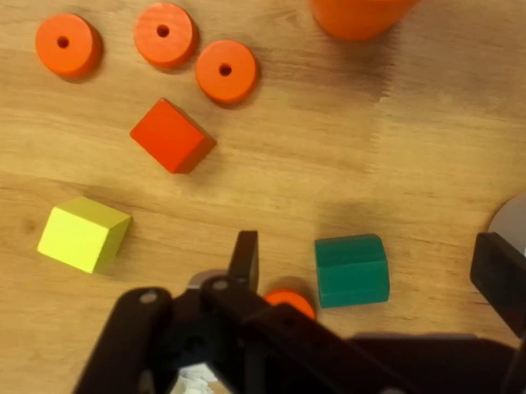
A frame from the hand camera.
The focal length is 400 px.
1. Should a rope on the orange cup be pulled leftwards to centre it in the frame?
Yes
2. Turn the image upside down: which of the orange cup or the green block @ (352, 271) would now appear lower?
The orange cup
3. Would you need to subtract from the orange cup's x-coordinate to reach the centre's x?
Yes
